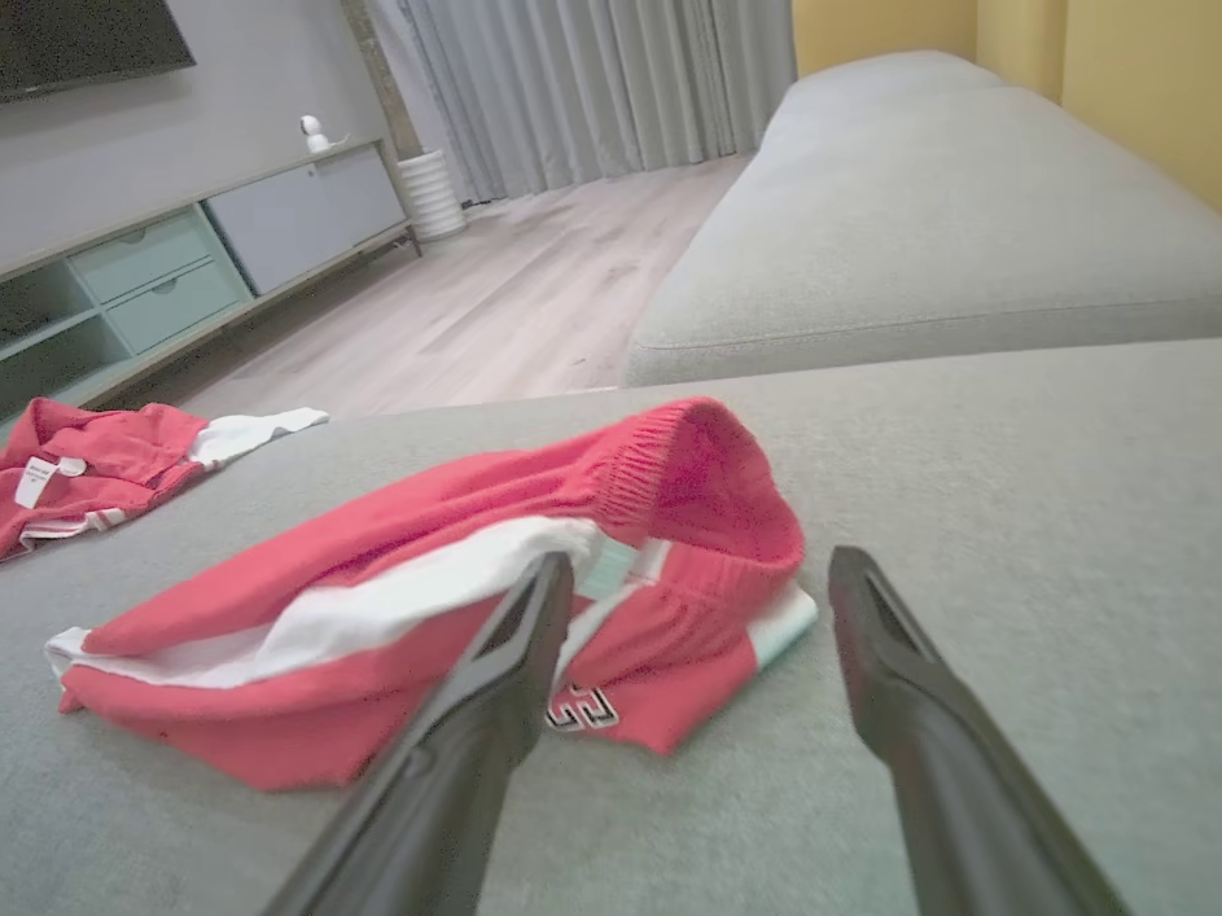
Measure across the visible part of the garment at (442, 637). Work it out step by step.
True size ≈ 26.3 cm
Opposite edges: (117, 723), (803, 543)
Size in the image = √((803 - 117)² + (723 - 543)²) = 709 px
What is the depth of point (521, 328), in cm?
177.2
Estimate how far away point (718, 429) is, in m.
0.208
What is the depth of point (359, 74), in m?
2.909
